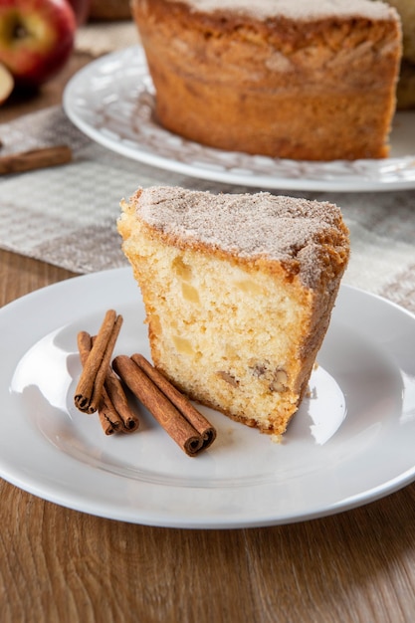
So how far away from us is the bundle of cinnamon sticks in this picture?
Answer:
around 49.9 centimetres
Taking 20 centimetres as the threshold, is the cinnamon stick seen at (x=98, y=364) beyond it from the camera? Yes or no?
Answer:
yes
Find the depth of point (x=66, y=470).
Answer:
around 43.9 centimetres
Depth to point (x=61, y=239), please.
Answer:
around 64.8 centimetres
